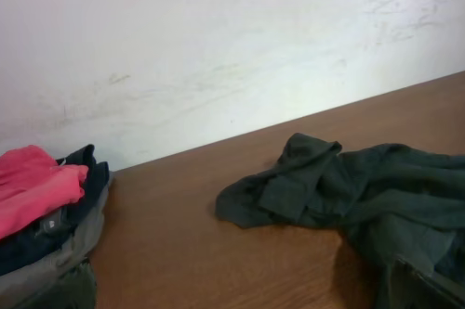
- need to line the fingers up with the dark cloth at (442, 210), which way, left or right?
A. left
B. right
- B
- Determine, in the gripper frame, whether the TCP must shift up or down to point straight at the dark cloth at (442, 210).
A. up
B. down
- B
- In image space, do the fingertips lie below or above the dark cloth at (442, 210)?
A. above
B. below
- B
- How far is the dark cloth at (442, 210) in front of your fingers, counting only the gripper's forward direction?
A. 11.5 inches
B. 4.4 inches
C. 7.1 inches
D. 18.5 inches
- C
